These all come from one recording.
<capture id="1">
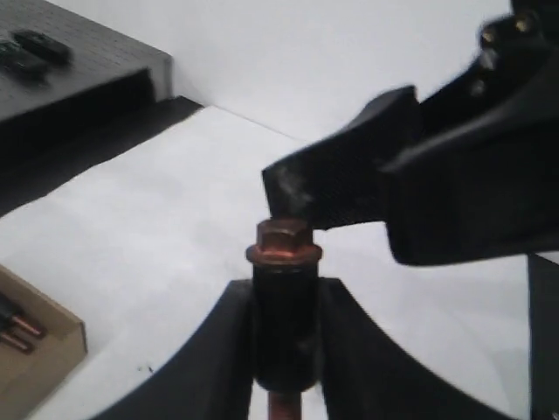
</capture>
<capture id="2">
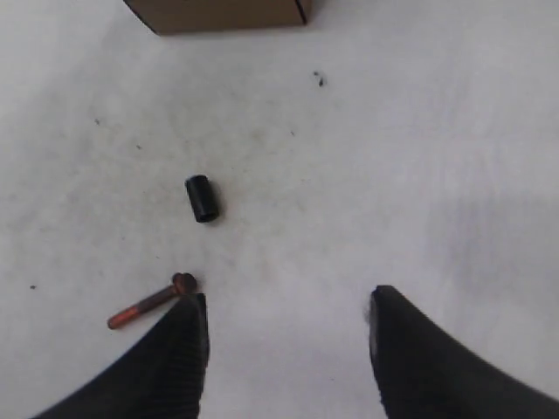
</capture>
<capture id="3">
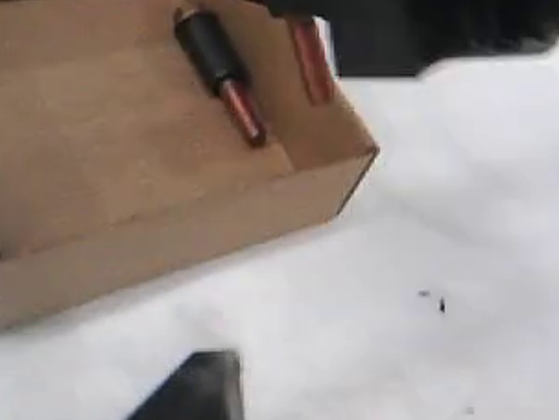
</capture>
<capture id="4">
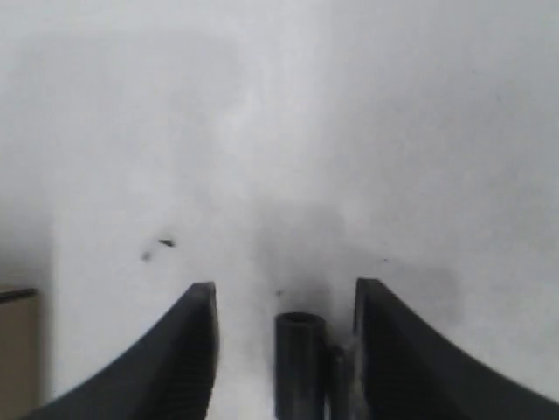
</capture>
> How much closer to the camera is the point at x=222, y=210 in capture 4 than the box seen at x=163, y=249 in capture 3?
17.0 centimeters.
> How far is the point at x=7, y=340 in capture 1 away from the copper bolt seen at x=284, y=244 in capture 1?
41.6 centimeters.
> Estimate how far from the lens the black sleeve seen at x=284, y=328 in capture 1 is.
10.5 centimeters.
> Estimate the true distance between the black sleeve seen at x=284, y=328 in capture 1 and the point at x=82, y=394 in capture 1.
35.4 centimeters.
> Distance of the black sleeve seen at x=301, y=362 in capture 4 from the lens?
13.7 centimeters.
